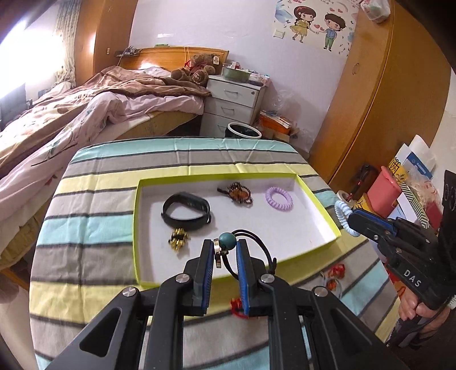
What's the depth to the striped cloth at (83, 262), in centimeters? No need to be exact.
15 centimeters
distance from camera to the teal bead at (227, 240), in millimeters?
121 millimeters
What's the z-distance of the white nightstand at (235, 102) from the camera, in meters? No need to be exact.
1.14 meters
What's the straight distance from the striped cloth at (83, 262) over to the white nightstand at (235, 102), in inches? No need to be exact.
51 inches
